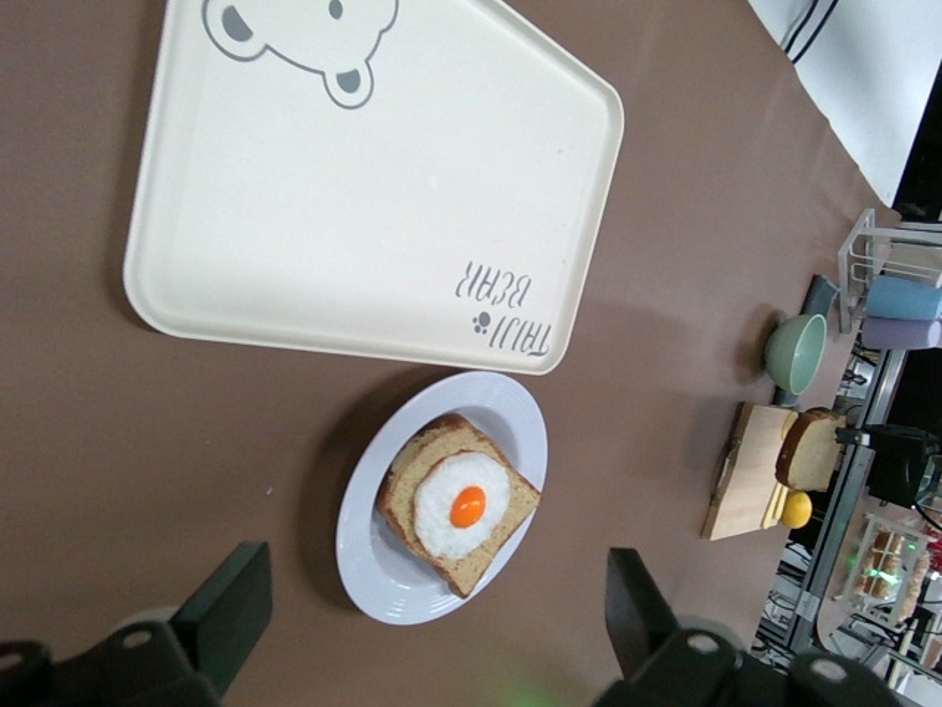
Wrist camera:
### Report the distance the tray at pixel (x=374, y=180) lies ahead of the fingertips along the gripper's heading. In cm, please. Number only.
23.1

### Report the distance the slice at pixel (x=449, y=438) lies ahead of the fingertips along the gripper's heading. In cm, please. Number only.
28.4

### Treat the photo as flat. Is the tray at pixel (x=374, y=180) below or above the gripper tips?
above

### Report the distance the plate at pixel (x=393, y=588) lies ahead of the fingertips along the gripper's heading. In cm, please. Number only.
27.6

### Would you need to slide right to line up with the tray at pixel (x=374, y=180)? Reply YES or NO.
NO

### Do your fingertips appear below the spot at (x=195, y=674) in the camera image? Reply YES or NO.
NO

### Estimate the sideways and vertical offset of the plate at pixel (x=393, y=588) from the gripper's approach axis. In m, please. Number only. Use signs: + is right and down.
(-0.055, 0.144)

